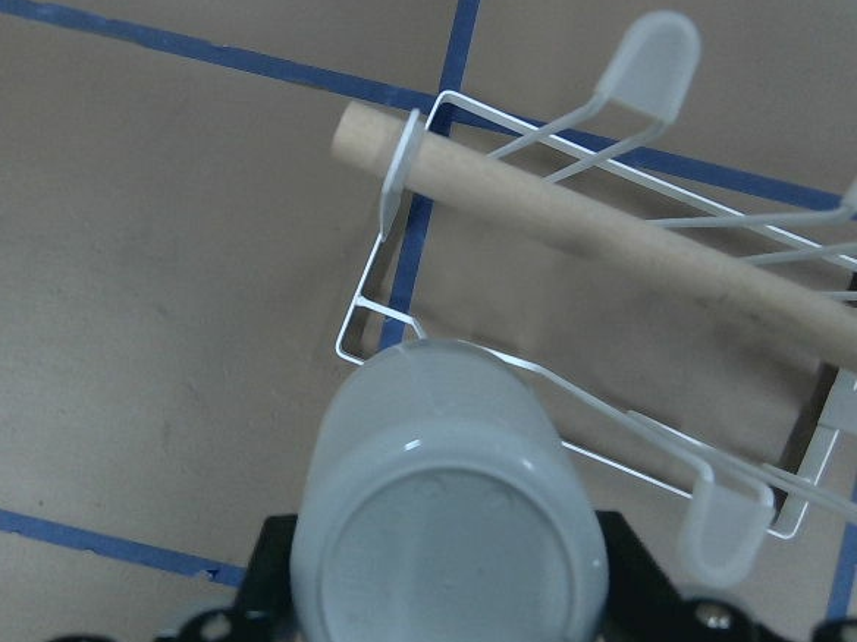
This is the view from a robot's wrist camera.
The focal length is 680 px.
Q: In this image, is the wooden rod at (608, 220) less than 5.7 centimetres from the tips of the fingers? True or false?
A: False.
